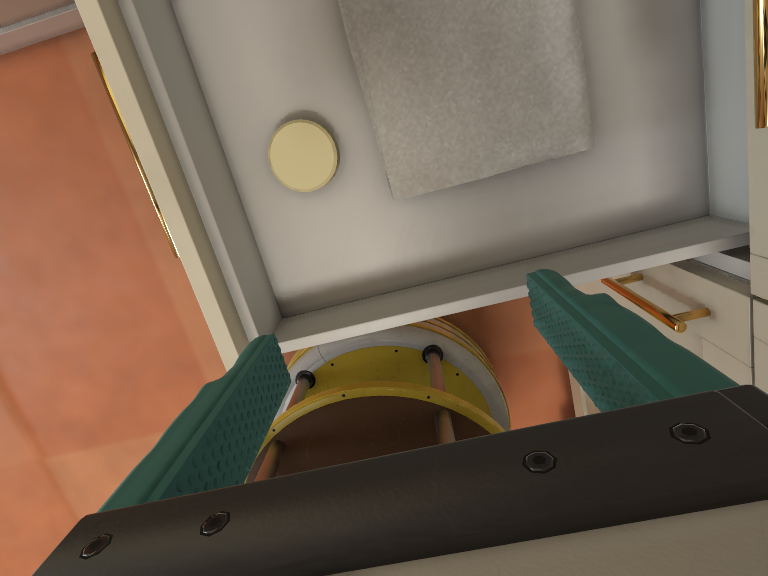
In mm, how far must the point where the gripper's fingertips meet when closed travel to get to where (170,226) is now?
286

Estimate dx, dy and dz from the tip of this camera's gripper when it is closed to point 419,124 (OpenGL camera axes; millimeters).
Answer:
(26, 174, -236)

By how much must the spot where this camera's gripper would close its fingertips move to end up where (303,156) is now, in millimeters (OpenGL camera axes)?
(-88, 149, -255)

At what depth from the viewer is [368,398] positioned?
2.484ft

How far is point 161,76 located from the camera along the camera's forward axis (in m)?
0.376

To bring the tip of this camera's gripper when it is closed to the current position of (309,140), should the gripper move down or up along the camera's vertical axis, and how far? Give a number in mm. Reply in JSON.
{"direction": "up", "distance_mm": 163}

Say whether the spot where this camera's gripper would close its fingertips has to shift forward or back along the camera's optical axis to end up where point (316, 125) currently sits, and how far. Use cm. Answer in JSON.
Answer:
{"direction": "forward", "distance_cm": 24.7}

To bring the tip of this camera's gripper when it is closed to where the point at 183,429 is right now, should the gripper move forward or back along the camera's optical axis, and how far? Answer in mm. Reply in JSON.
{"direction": "back", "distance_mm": 61}

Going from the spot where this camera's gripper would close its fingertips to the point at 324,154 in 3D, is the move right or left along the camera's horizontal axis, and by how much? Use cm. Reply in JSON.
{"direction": "left", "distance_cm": 6.7}

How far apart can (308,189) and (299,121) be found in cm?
6.5

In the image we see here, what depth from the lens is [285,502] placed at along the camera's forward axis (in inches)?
2.73

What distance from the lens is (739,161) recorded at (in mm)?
412

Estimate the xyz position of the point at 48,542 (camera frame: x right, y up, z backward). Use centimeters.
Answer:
(-111.7, -84.7, -146.7)

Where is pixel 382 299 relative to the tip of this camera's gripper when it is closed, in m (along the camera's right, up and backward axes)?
(-0.010, 0.005, -0.307)

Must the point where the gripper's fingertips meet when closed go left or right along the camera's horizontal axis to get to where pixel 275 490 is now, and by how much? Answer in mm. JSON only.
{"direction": "left", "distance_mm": 26}

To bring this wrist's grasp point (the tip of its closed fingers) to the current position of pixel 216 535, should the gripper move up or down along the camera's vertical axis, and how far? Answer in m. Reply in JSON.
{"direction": "down", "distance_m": 0.020}

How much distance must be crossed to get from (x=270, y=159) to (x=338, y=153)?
0.068 metres

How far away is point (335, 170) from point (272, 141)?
0.221ft

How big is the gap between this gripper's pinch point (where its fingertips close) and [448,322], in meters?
0.941

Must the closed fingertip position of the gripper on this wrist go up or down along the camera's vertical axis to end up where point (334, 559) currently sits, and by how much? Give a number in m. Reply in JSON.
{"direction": "down", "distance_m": 0.017}
